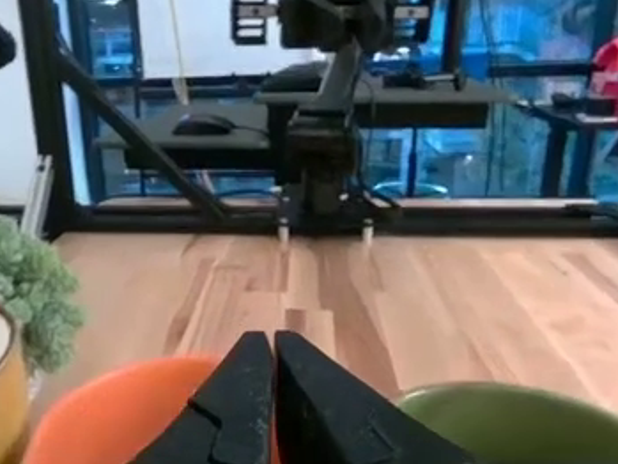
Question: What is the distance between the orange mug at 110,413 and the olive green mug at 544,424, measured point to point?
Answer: Best guess: 13.8 cm.

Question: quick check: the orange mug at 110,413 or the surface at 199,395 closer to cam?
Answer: Going with the surface at 199,395.

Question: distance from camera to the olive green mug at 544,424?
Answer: Around 19.1 cm.

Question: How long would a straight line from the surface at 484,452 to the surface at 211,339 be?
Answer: I get 33.2 cm.

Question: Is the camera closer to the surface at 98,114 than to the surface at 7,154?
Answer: Yes.

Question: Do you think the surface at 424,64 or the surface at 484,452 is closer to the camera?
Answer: That would be the surface at 484,452.

